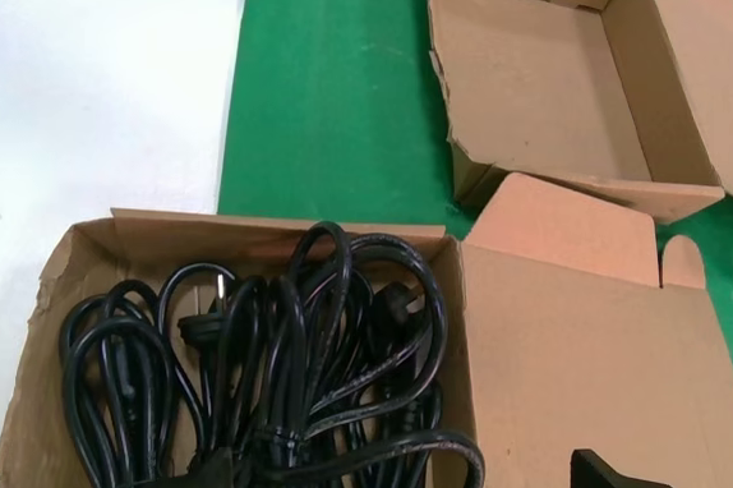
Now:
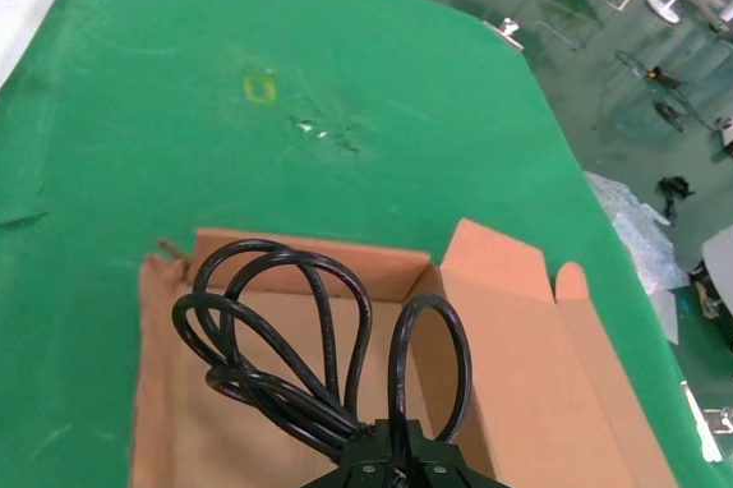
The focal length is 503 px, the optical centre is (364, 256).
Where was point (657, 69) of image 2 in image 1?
out of view
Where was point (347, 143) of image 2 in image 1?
out of view
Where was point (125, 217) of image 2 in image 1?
out of view
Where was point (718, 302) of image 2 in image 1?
out of view
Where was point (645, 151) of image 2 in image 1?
out of view
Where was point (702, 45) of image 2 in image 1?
out of view
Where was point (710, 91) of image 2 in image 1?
out of view
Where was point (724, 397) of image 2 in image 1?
out of view
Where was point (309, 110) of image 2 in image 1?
out of view
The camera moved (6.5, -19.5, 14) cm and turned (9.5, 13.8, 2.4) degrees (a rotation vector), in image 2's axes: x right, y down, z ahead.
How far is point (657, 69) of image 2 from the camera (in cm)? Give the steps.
Match in image 1: out of view, so can't triangulate
Depth ≈ 345.6 cm
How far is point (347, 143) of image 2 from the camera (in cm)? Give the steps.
Match in image 1: out of view, so can't triangulate
Depth ≈ 50.5 cm
